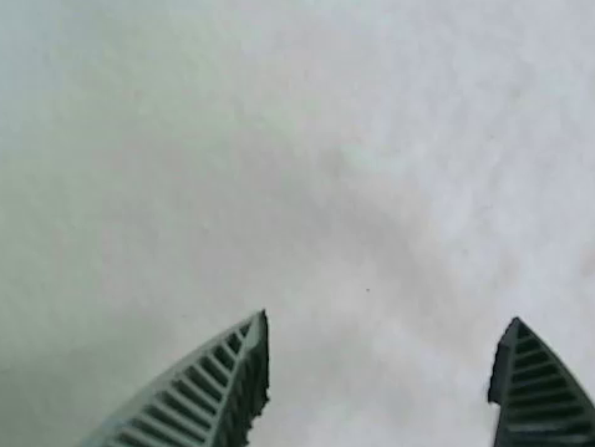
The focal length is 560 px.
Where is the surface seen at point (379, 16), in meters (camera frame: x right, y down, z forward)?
(0.023, -0.059, 0.161)

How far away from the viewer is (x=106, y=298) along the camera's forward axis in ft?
0.538

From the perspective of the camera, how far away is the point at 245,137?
6.40 inches

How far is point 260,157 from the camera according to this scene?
162mm

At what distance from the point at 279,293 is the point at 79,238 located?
0.061 meters

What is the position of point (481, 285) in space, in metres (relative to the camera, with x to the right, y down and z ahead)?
(0.050, 0.017, 0.154)

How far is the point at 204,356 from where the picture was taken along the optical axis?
10.7cm

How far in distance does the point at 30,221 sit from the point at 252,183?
6.7 centimetres

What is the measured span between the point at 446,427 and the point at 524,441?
0.072 metres

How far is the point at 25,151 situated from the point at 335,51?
0.096 meters

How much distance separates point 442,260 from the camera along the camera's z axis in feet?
0.509

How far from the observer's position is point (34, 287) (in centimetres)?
16.6

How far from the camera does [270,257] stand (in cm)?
16.0

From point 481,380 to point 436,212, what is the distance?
0.047 metres

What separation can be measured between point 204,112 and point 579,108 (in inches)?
4.11

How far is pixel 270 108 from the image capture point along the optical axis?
0.162 metres

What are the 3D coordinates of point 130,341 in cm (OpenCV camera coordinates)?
(-4.8, 3.4, 16.2)

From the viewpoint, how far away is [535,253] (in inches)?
6.02
